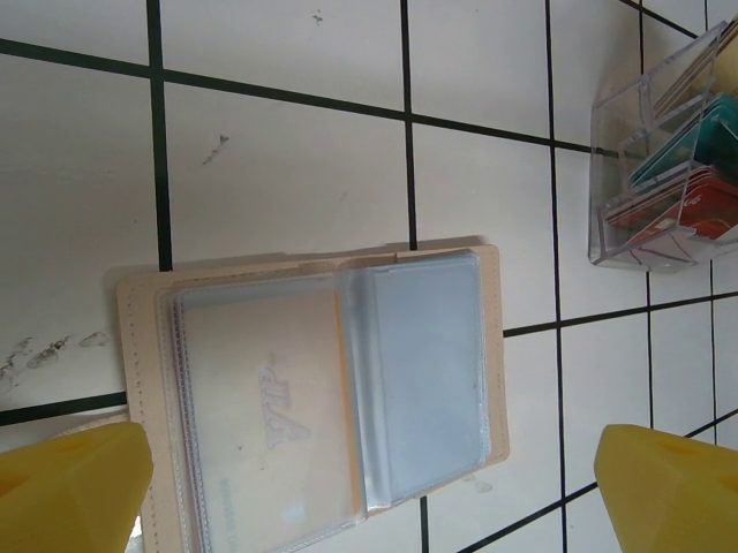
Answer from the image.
(1) Where in the image do you see the tan card holder, and how far from the camera (in metres)?
Solution: column 144, row 346, 0.138 metres
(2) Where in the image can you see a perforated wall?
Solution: Not in view.
(3) Find a pale yellow card and give the pixel.
Solution: column 260, row 403
